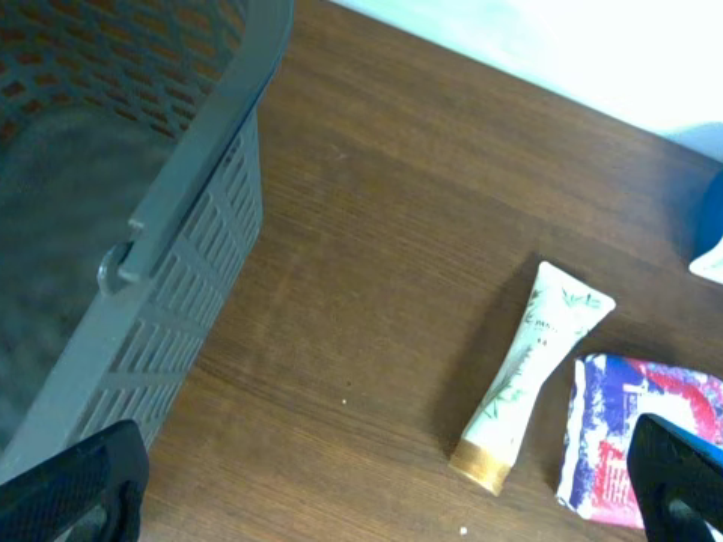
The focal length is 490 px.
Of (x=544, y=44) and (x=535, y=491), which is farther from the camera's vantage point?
(x=544, y=44)

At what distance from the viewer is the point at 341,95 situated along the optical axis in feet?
1.724

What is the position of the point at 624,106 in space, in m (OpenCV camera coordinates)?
(0.289, -0.181, 0.518)

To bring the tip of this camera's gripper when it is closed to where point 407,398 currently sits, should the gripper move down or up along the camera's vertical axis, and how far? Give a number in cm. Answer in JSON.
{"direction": "down", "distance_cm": 8.4}

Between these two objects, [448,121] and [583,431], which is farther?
[448,121]

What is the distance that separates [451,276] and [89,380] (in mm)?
356

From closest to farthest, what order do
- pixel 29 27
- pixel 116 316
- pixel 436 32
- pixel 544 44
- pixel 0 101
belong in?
pixel 116 316, pixel 29 27, pixel 0 101, pixel 544 44, pixel 436 32

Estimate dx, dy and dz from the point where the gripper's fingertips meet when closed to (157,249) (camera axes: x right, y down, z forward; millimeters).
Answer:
(-79, -42, 89)

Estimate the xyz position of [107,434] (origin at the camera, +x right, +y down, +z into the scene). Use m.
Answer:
(-0.045, 0.029, 0.089)

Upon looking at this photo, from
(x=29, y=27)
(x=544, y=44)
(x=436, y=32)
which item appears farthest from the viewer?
(x=436, y=32)

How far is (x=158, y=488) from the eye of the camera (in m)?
0.425

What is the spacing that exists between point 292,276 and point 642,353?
353 mm

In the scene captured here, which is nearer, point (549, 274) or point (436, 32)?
point (549, 274)

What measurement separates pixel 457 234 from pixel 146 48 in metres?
0.309

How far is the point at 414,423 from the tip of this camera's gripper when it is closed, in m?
0.368

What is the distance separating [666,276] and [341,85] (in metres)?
0.399

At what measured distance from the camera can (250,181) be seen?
340mm

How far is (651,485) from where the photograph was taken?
83mm

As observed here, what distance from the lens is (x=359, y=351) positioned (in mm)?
460

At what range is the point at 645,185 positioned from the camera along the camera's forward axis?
20.24 inches

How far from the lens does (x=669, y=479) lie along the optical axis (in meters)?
0.077

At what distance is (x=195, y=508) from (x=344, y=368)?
172 millimetres

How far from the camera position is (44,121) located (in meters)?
0.457

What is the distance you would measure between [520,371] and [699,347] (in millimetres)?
205

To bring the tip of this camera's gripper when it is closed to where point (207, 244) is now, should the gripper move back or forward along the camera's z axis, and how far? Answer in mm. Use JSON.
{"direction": "forward", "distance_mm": 204}

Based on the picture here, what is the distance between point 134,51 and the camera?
36.0 centimetres

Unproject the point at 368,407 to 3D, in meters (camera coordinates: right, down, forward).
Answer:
(0.007, 0.125, 0.448)
